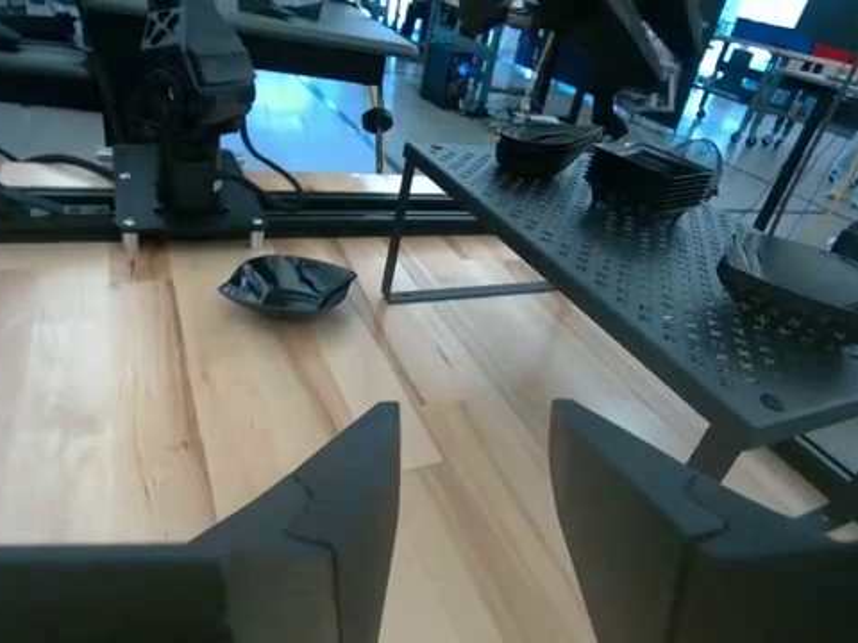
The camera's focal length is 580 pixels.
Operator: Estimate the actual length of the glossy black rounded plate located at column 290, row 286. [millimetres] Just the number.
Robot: 97
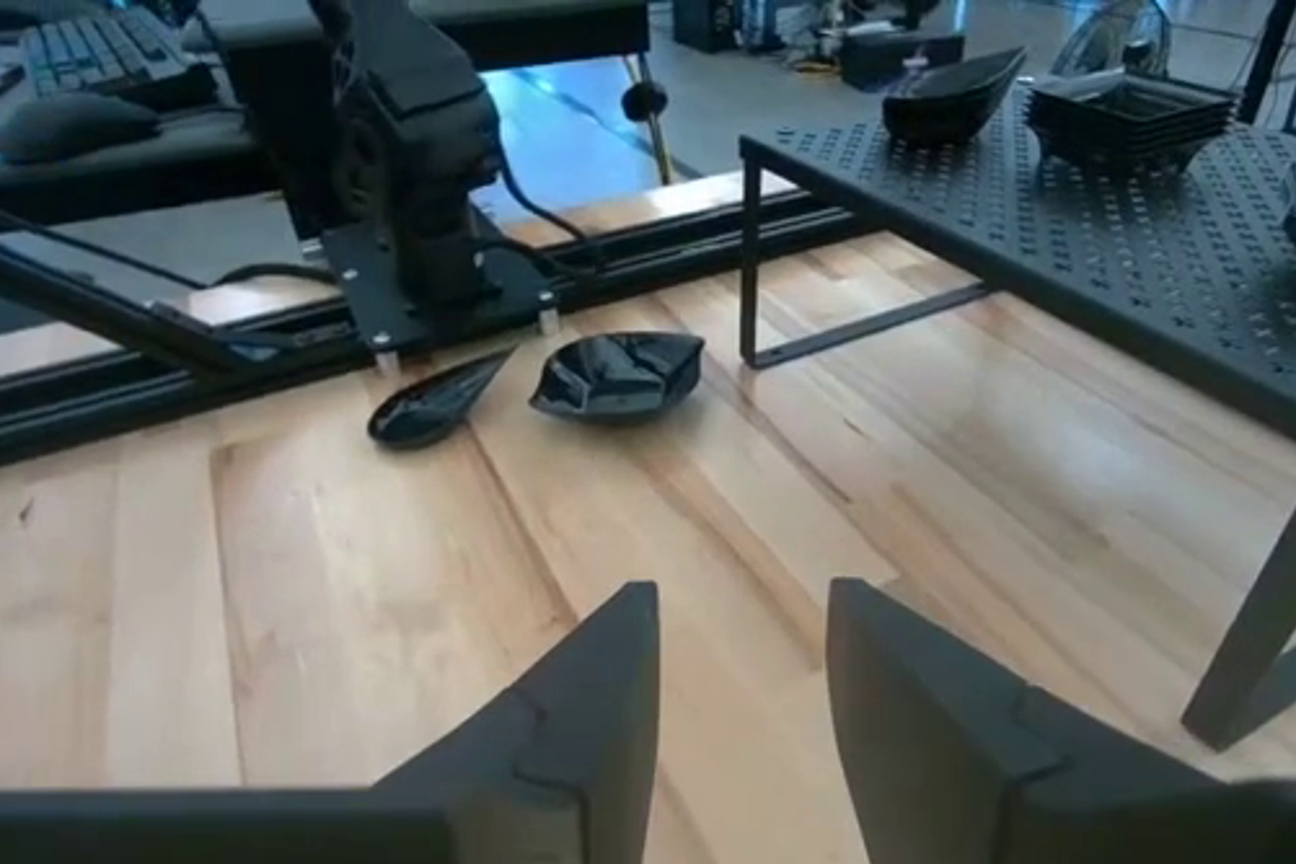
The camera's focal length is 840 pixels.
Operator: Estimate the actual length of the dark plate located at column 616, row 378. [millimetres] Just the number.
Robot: 87
